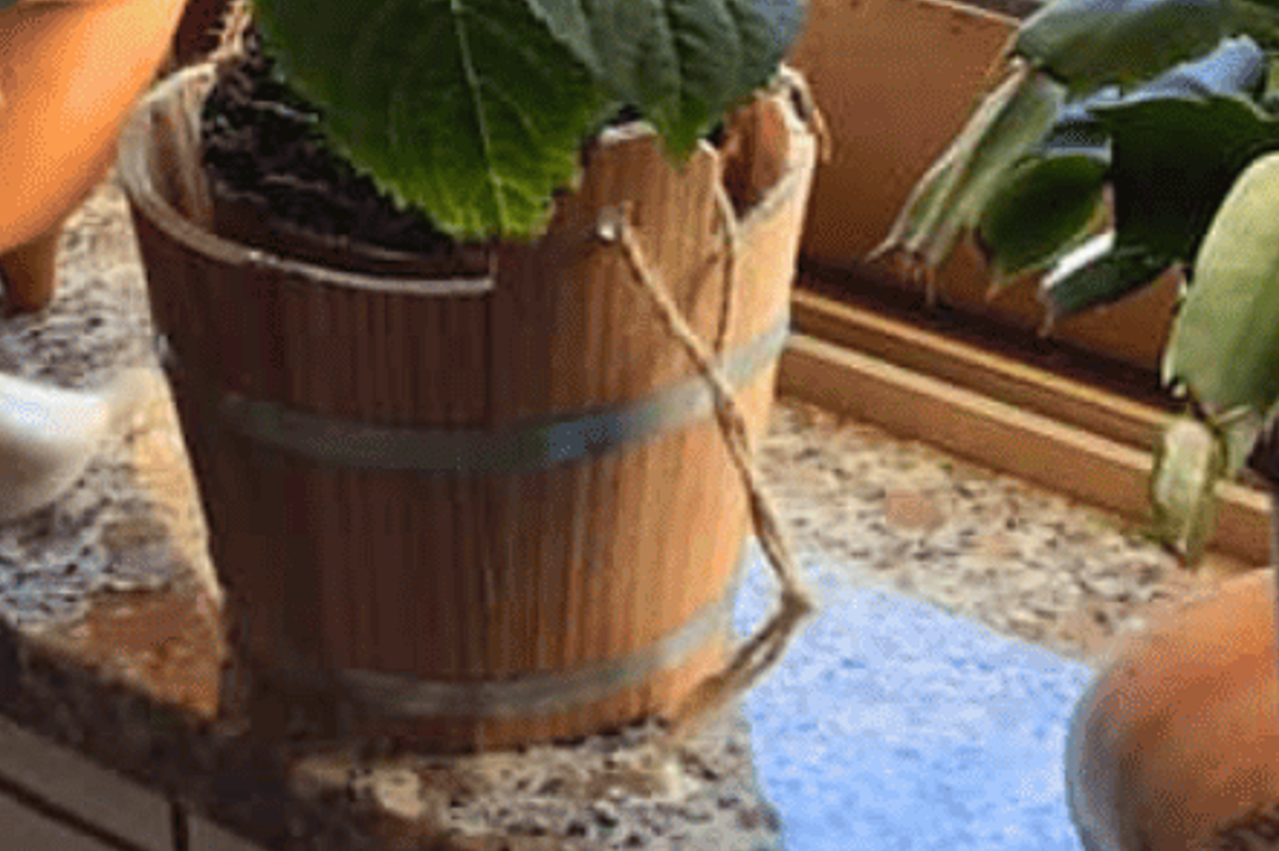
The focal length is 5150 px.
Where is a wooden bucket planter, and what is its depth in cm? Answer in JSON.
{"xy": [478, 438], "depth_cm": 106.4}
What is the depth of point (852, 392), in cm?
129.8
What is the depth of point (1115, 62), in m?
0.943
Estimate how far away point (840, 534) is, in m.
1.239
